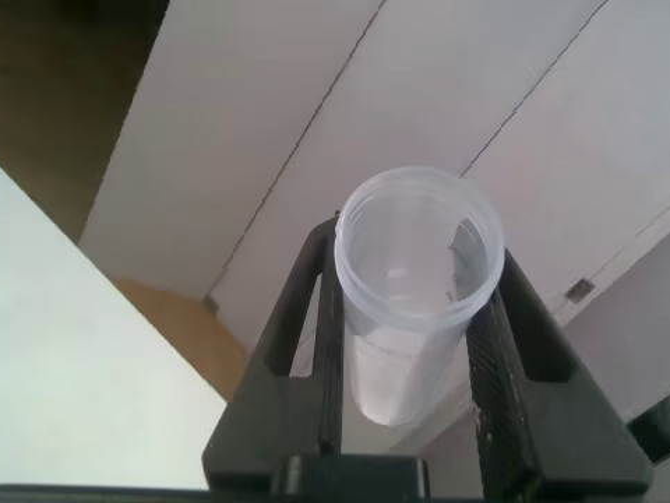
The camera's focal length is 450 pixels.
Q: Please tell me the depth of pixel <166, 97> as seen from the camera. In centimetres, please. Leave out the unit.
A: 112.2
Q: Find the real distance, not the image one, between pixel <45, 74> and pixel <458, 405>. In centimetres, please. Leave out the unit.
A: 229.3
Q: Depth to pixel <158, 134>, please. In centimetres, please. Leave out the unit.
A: 117.8
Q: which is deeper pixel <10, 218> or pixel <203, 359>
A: pixel <203, 359>
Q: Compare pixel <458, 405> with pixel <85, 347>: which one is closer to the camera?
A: pixel <85, 347>
